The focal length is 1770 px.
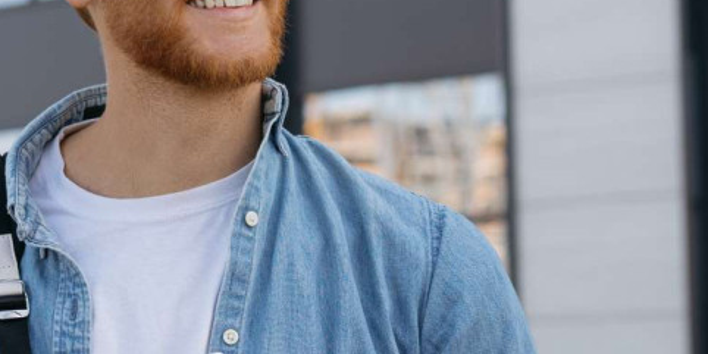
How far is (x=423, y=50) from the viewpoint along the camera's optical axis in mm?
9661

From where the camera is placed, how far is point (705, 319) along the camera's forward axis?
890 cm

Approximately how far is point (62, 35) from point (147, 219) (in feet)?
30.2

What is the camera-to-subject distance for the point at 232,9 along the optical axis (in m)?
1.87

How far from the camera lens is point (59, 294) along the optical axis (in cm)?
191

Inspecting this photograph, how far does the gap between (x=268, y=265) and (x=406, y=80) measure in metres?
7.86

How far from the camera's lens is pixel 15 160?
2.00 metres

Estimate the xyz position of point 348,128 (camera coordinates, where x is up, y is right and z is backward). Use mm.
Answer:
(275, -30, -10063)

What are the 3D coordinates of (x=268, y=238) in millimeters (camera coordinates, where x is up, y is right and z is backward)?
(-67, -94, -1927)

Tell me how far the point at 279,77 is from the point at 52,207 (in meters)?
7.99

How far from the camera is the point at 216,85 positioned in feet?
6.22

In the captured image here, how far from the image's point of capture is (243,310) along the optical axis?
1881 millimetres

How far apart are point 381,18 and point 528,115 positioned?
1.10 metres

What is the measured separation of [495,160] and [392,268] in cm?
767

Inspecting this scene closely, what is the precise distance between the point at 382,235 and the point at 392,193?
91 mm

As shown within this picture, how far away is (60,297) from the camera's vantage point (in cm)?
190

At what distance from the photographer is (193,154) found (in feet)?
6.47

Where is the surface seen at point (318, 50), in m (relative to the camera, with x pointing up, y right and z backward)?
(0.72, -0.20, -10.03)
